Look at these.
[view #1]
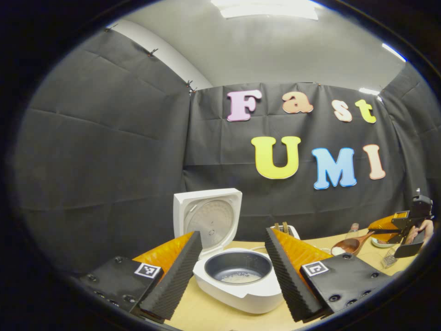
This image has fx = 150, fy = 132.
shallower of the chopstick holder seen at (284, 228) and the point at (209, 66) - the chopstick holder seen at (284, 228)
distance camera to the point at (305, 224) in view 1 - 791 millimeters
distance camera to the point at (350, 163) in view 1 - 740 millimeters
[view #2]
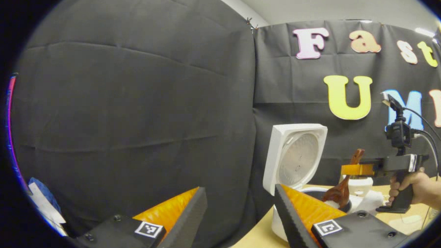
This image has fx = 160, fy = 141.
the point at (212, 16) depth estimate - 814 millimeters
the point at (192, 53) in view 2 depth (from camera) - 726 millimeters
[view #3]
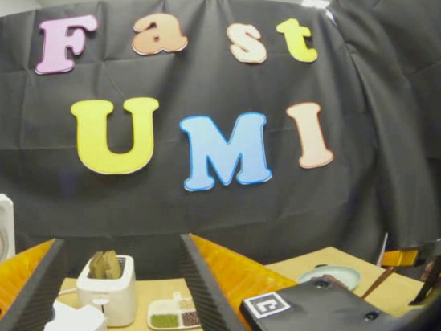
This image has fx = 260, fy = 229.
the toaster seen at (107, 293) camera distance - 504 millimeters
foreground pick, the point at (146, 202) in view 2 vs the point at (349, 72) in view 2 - the point at (146, 202) in view 2
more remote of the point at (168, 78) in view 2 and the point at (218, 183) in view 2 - the point at (218, 183) in view 2
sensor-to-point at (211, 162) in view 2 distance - 852 millimeters
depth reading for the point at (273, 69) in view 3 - 1068 millimeters
